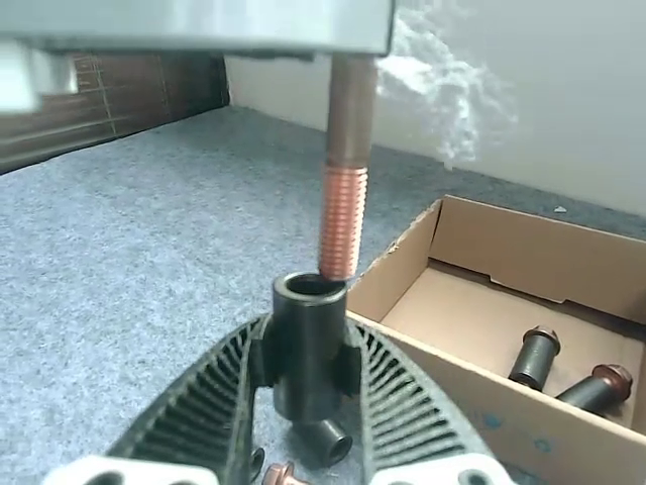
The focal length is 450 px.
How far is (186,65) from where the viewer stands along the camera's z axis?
70.4 cm

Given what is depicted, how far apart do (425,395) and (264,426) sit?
0.178 meters

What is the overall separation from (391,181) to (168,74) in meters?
0.415

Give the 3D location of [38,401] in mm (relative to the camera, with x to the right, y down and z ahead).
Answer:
(-173, 93, 266)

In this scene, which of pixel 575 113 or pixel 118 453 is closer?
pixel 118 453

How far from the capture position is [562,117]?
43.0 centimetres

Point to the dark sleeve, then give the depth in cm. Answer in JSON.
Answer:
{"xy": [303, 384], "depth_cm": 11.1}

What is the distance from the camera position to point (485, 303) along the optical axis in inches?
12.54

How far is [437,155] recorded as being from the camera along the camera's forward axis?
21.22 inches

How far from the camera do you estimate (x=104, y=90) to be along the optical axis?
2.110 ft

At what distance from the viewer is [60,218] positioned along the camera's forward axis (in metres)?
0.456

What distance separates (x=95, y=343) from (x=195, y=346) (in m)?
0.069

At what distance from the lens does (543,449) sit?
204 millimetres

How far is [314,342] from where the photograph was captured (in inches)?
4.21

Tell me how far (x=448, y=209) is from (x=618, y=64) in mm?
200

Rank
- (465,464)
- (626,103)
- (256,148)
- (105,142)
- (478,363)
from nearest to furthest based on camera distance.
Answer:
(465,464), (478,363), (626,103), (256,148), (105,142)

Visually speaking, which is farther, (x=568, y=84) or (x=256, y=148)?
(x=256, y=148)

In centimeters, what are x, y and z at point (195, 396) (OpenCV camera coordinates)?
(-2.7, 3.0, 9.0)
